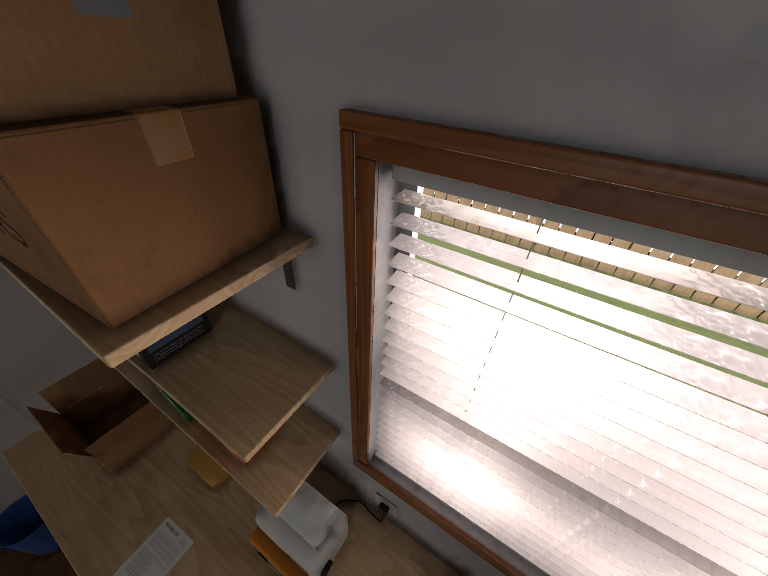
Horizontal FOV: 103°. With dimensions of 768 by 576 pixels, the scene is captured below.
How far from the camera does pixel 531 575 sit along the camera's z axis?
2.508 ft

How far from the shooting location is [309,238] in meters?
0.523

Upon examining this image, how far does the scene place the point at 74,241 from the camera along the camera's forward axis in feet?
0.952

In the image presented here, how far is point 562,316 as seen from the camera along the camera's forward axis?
0.410 metres

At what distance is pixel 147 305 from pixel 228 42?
36.7 cm

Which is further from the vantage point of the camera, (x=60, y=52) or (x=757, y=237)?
(x=60, y=52)

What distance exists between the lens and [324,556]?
896 mm

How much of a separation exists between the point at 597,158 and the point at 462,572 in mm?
1283

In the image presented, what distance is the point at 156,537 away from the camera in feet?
3.399

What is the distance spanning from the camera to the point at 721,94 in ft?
0.711

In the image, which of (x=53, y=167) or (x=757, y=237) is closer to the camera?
(x=757, y=237)

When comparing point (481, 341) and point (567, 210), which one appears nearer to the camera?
point (567, 210)

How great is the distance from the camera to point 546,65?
25.8cm

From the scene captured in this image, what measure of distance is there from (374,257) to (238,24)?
35.0 cm

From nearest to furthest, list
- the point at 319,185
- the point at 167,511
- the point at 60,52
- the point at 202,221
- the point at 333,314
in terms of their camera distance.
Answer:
the point at 60,52
the point at 202,221
the point at 319,185
the point at 333,314
the point at 167,511

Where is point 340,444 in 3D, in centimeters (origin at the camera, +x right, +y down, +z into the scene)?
(-14.2, 51.0, 100.5)

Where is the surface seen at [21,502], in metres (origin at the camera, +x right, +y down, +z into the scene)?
(-1.900, 1.124, 1.616)

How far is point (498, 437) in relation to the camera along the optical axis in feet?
1.881

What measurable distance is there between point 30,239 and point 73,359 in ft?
6.360

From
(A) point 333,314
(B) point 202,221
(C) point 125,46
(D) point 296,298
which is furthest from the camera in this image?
(D) point 296,298

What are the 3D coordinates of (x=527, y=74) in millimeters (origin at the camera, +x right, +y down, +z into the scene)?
(125, -186, 268)

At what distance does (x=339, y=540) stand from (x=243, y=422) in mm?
648

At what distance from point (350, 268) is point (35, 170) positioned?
1.137 feet
